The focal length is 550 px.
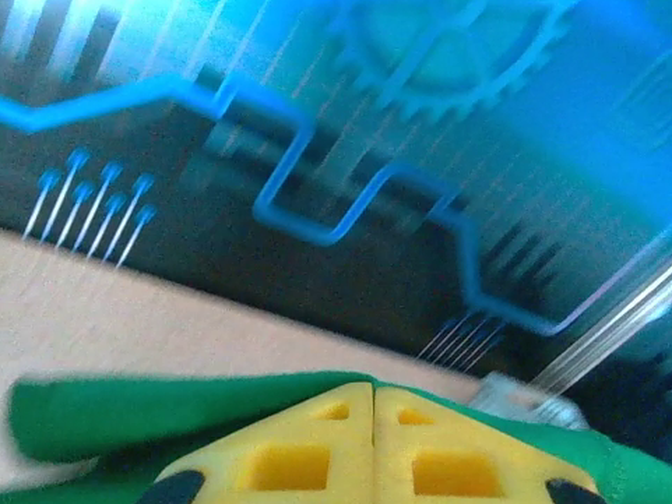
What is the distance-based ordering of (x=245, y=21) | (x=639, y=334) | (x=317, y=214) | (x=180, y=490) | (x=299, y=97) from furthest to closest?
(x=639, y=334) → (x=317, y=214) → (x=299, y=97) → (x=245, y=21) → (x=180, y=490)

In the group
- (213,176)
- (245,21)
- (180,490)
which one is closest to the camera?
(180,490)

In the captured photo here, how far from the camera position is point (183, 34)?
545 mm

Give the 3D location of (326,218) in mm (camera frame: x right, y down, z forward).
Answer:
(-12, -45, 720)

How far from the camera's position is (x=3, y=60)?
0.537m

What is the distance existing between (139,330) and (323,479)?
0.626m

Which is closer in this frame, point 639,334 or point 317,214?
point 317,214

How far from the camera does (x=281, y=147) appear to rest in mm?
643

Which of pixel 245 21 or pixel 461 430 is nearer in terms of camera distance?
pixel 461 430

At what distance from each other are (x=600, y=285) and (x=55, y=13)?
2.792 ft

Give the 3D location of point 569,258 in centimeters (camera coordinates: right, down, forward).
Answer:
(36.8, 1.1, 84.0)

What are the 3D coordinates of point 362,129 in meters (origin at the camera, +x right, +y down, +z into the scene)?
(0.032, -0.147, 0.643)

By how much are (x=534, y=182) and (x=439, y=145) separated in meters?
0.159

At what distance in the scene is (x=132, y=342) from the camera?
2.088 feet

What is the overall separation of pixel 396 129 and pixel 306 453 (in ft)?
1.996

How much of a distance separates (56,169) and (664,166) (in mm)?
796

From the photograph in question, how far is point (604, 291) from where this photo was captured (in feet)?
2.958

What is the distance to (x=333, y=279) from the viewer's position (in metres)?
0.792

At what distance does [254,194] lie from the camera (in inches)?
26.77

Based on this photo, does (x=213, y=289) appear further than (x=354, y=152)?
Yes

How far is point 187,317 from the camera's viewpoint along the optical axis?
710mm

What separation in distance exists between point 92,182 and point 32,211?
0.081 m

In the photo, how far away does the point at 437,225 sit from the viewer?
75.7 centimetres
